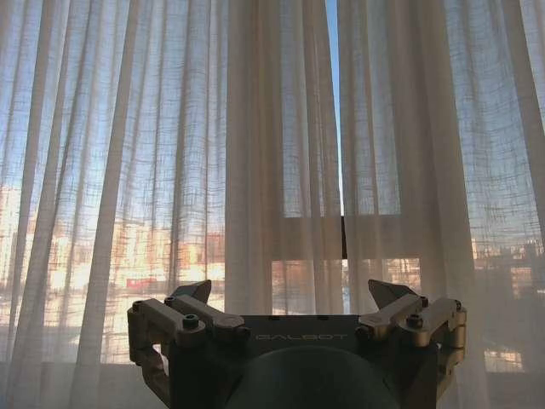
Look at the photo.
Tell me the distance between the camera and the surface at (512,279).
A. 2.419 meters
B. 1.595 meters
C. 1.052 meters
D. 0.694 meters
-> D. 0.694 meters
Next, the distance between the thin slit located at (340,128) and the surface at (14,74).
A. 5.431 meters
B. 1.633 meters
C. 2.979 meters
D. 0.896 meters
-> D. 0.896 meters
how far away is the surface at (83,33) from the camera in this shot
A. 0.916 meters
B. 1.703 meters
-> A. 0.916 meters
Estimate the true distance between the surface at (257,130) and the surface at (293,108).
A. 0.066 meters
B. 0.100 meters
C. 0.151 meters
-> B. 0.100 meters
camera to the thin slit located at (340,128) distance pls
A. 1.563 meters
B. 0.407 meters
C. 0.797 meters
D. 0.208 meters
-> C. 0.797 meters
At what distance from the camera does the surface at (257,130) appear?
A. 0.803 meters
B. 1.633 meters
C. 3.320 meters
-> A. 0.803 meters
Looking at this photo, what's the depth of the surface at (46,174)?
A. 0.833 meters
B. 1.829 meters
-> A. 0.833 meters
